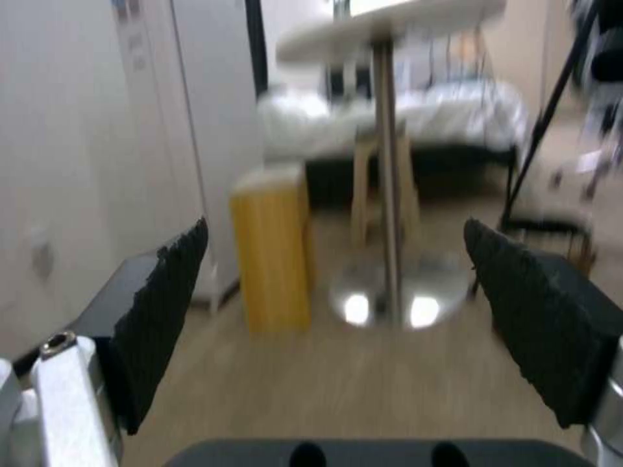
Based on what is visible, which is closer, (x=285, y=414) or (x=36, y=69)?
(x=285, y=414)

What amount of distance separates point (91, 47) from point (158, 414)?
127.6 centimetres

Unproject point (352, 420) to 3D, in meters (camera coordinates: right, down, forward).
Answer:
(0.093, 0.336, 0.739)

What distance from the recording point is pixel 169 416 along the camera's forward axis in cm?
84.1

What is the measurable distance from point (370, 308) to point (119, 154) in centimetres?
131.1

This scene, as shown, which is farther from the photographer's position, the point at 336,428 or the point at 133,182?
the point at 133,182

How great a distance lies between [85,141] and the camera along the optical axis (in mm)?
1367

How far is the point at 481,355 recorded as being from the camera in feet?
2.811

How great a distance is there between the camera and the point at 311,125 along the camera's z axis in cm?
221.0

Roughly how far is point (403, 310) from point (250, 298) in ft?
1.737

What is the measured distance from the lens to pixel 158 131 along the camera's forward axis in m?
1.190

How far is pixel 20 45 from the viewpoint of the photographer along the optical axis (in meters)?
1.153

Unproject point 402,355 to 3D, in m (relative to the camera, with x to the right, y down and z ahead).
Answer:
(0.256, 0.270, 0.905)

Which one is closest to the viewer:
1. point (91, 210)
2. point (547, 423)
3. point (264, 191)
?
point (547, 423)

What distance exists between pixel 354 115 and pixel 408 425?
1.669m

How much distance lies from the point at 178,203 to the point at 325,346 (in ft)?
2.343

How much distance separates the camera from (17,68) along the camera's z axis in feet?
3.757

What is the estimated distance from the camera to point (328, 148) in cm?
220.1

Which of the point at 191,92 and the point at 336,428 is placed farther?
the point at 191,92

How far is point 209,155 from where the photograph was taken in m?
1.226

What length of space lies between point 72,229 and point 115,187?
0.814 ft

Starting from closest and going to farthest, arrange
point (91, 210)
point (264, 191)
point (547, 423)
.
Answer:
point (547, 423), point (264, 191), point (91, 210)

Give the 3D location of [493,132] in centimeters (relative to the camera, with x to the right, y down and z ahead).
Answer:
(103.3, -42.5, 179.1)
